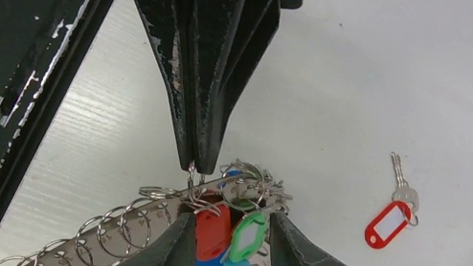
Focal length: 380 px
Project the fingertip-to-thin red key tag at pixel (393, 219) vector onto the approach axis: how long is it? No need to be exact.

84 mm

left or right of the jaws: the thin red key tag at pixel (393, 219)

Right

